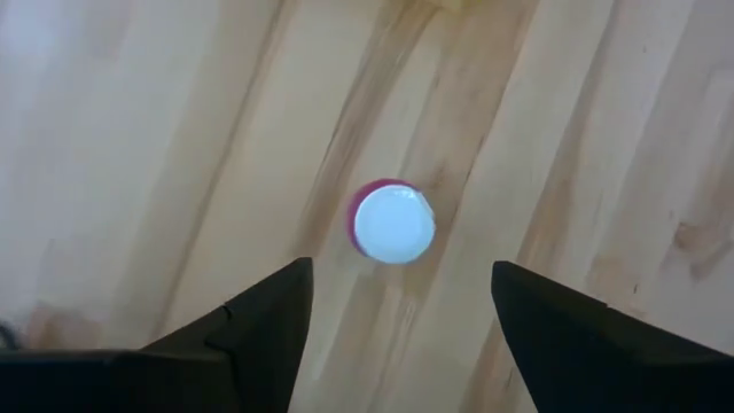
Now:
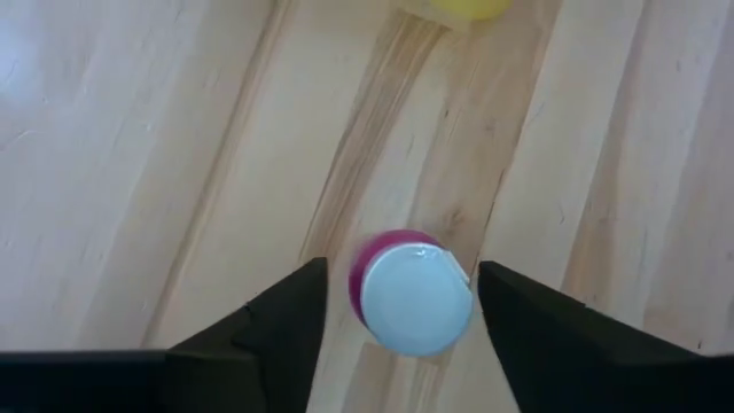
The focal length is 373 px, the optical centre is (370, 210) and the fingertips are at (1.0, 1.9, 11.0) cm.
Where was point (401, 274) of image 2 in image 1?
[384, 207]
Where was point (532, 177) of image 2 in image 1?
[508, 141]
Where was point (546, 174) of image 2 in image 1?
[520, 140]
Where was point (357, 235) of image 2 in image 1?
[356, 185]
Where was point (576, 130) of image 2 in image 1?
[548, 102]
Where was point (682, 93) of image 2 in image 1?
[645, 74]
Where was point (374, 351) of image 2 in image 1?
[366, 282]
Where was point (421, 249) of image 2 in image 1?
[399, 189]
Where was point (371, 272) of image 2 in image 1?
[361, 207]
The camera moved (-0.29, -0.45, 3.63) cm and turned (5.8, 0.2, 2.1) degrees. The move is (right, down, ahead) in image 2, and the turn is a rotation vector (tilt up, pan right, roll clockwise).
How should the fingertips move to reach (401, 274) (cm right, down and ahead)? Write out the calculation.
In image 1: (384, 207)
Lens distortion: small
Corrected for the turn = (384, 207) rotated by (-5.8, -0.2, -2.1) degrees = (383, 244)
Shift in y = 244 - 274 = -30 px
Pixels from centre = 244 - 210 = 34 px
Depth = (focal length × move down - pixels from centre × move ahead) / shift = (373 × (-0.45) - 34 × 3.63) / (-30) = (-167.85 - 123.42) / (-30) = -291.27 / (-30) = 9.7 cm
Right of the camera = (x - centre x) × depth / focal length = (401 - 370) × 9.7 / 373 = 0.8 cm
Down from the camera = (y - centre y) × depth / focal length = (274 - 210) × 9.7 / 373 = 1.7 cm
From the fingertips = (right, down, depth) - fingertips = (0.8, 1.7, 9.7) - (1.0, 1.9, 11.0) = (-0.2, -0.2, -1.3) cm
If I closed now, would that point be between the fingertips? yes
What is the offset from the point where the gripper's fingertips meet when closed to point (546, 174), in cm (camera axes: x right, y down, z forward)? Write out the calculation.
In image 1: (520, 140)
Lens distortion: small
Corrected for the turn = (520, 140) rotated by (-5.8, -0.2, -2.1) degrees = (514, 173)
Shift in x = 514 - 546 = -32 px
Pixels from centre = 514 - 370 = 144 px
Depth = (focal length × move right - pixels from centre × move ahead) / shift = (373 × (-0.29) - 144 × 3.63) / (-32) = (-108.17 - 522.72) / (-32) = -630.89 / (-32) = 19.7 cm
Right of the camera = (x - centre x) × depth / focal length = (546 - 370) × 19.7 / 373 = 9.3 cm
Down from the camera = (y - centre y) × depth / focal length = (174 - 210) × 19.7 / 373 = -1.9 cm
From the fingertips = (right, down, depth) - fingertips = (9.3, -1.9, 19.7) - (1.0, 1.9, 11.0) = (8.3, -3.8, 8.7) cm
If I closed now, would that point be between the fingertips? no
